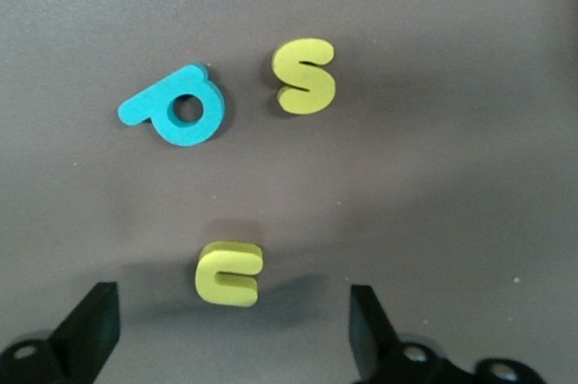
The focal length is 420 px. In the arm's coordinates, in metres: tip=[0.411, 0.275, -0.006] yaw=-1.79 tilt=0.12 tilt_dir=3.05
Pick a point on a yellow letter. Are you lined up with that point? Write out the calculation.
Yellow letter: pixel (308, 93)
Where the gripper would land: (238, 297)
Offset right in the image: about 0.025 m
Offset up in the image: about 0.079 m
Image right, in the arm's axes = (cos(yaw), sin(yaw)) = (cos(-1.79), sin(-1.79)) = (-0.217, -0.976)
Image up, in the arm's axes = (-sin(yaw), cos(yaw)) = (0.976, -0.217)
Move = offset right * image right + offset up * image up = 0.025 * (-0.217, -0.976) + 0.079 * (0.976, -0.217) = (0.072, -0.042) m
Goal = tip + move = (0.411, 0.275) + (0.072, -0.042) = (0.483, 0.233) m
Distance to move = sqrt(0.072^2 + (-0.042)^2) = 0.083 m
Lined up (within 0.02 m)? 0.083 >= 0.02, so no
